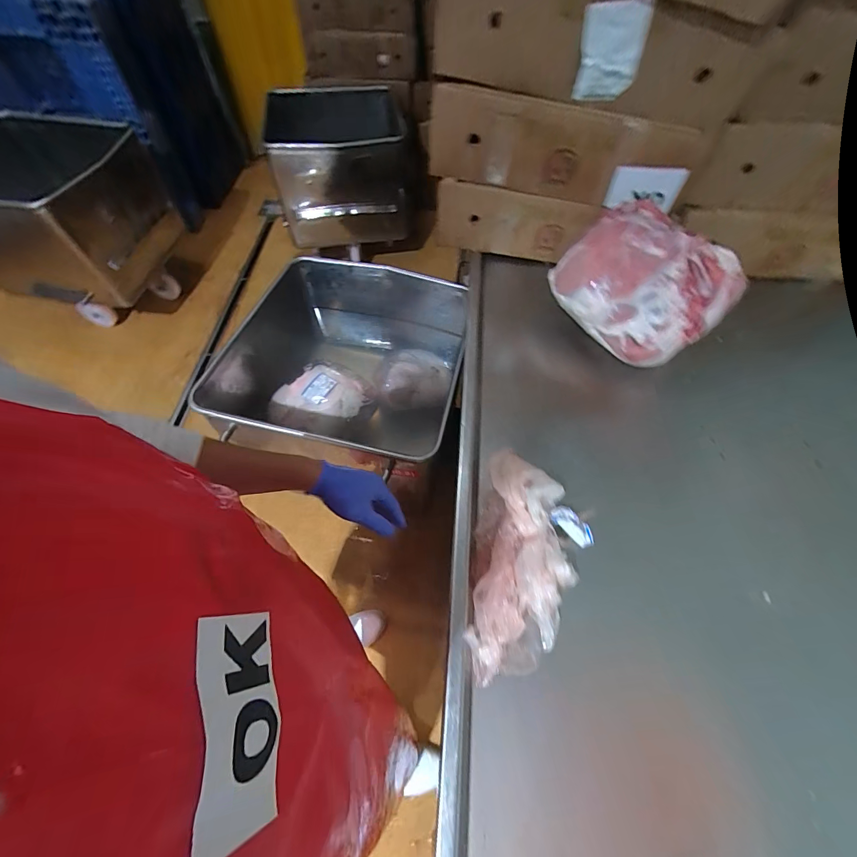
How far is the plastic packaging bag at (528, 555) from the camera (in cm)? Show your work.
Endpoints: (529, 462), (482, 685)
Actual span ≈ 37.2 cm
Span in pixels = √((529 - 482)² + (685 - 462)²) = 228 px
Focal length ≈ 370 px
Distance from the camera = focal length · actual span / span in pixels = 370 · 37.2 / 228 = 60.4 cm
